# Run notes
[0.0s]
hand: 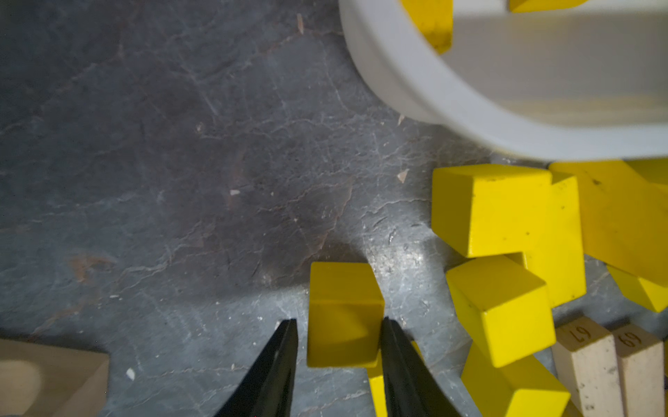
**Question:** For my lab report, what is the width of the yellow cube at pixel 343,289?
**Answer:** about 2.8 cm

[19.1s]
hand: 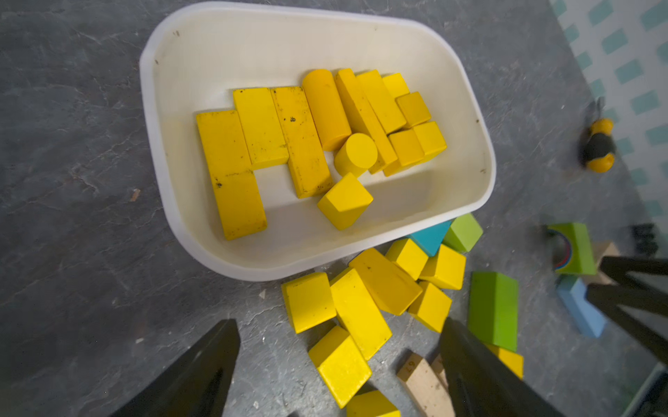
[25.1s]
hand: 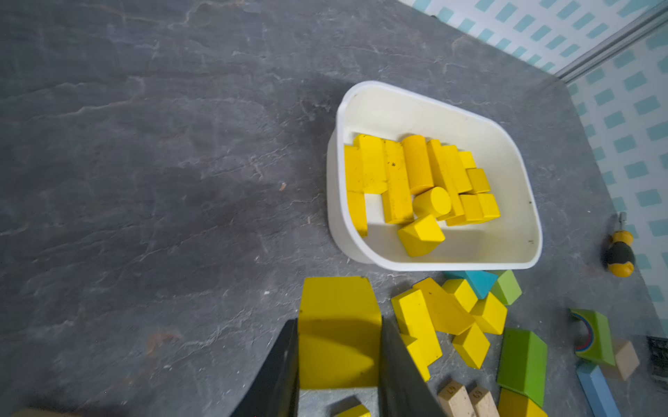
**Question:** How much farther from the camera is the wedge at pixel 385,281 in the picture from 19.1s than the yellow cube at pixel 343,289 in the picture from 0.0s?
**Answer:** 9.2 cm

